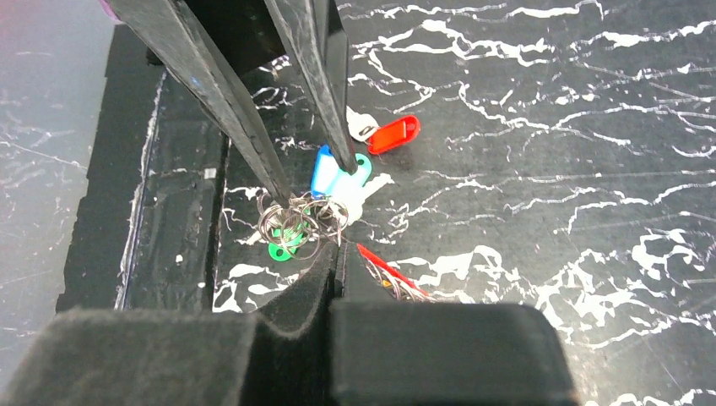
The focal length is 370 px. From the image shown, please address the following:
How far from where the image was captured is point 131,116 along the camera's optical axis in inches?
13.10

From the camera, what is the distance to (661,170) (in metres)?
0.276

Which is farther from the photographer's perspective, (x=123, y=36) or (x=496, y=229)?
(x=123, y=36)

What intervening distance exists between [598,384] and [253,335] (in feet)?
0.904

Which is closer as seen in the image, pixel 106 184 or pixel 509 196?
pixel 509 196

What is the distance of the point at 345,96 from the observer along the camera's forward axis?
154mm

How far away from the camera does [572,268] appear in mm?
259

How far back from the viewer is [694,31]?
0.310 meters

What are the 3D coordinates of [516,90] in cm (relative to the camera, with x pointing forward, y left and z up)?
(30.7, -13.3, 9.8)

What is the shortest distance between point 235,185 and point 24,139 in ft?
0.709

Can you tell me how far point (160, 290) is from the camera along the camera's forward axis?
28.3cm

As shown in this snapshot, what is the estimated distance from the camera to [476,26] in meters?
0.331

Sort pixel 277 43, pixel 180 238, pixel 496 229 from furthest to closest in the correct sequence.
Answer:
1. pixel 180 238
2. pixel 496 229
3. pixel 277 43

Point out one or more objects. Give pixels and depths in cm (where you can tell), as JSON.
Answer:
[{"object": "keyring", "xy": [291, 222]}, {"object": "red-capped key", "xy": [395, 134], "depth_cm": 28.5}, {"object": "green cap", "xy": [279, 251], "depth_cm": 27.9}, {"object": "blue cap", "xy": [325, 173], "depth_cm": 28.9}, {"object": "long red tag", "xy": [382, 263], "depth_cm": 27.1}]

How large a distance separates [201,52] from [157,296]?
0.230 metres

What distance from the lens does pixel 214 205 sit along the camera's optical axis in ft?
0.988

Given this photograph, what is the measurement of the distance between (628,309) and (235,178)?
30.8 centimetres

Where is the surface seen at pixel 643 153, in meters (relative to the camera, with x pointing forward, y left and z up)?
(0.281, -0.221, 0.041)
